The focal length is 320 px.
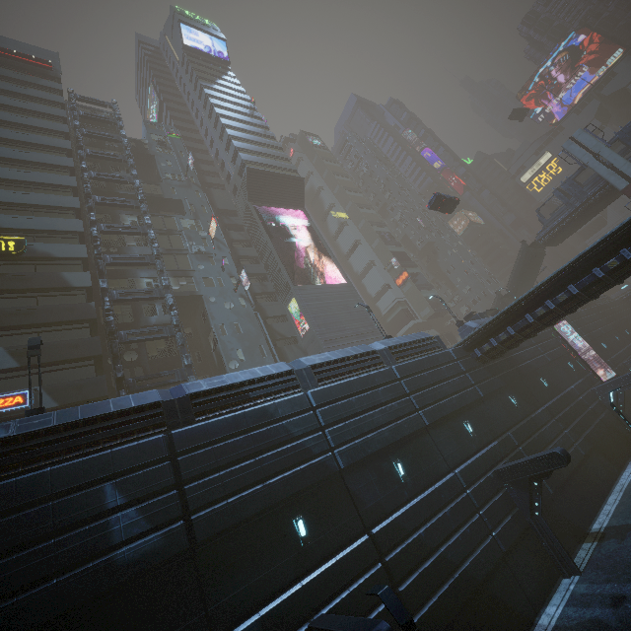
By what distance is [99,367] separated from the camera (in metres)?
22.0

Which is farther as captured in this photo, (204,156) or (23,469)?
(204,156)

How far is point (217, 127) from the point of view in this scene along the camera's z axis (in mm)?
47562

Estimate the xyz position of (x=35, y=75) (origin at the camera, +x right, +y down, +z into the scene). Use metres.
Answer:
(-32.36, -27.80, 36.53)

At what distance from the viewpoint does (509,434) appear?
19188mm

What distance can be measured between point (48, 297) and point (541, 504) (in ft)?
105

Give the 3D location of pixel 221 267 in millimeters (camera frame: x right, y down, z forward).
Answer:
(-10343, -5253, 34656)

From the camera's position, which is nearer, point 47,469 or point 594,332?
point 47,469

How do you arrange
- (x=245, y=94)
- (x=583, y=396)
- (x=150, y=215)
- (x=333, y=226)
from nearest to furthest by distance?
1. (x=583, y=396)
2. (x=150, y=215)
3. (x=245, y=94)
4. (x=333, y=226)

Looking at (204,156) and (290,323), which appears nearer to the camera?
(290,323)

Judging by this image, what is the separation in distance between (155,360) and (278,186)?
29.2 meters

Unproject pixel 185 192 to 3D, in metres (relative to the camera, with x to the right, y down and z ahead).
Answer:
(-16.36, -15.49, 39.81)

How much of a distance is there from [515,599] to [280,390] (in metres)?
13.1

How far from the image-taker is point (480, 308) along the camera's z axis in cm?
6681

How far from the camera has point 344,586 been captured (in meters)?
10.7

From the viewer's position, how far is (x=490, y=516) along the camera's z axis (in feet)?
48.9

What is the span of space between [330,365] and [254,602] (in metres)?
9.89

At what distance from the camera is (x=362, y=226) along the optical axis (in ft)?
223

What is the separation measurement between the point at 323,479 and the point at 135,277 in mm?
25791

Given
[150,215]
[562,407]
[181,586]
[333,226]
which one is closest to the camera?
[181,586]

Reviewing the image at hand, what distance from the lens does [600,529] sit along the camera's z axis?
55.2 feet

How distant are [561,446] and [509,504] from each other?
8.03 meters

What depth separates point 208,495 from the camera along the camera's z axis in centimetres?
1052
